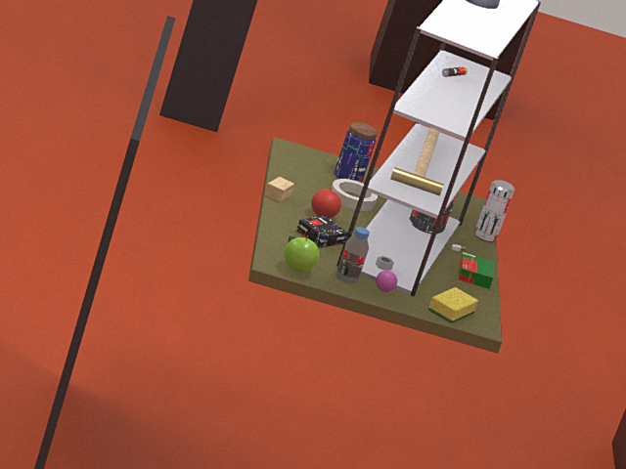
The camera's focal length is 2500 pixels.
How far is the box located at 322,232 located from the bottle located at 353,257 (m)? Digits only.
0.17
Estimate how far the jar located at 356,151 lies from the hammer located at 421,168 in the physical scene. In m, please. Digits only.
0.37
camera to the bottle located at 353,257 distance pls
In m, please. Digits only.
5.14
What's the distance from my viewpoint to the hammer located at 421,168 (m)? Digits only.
5.26
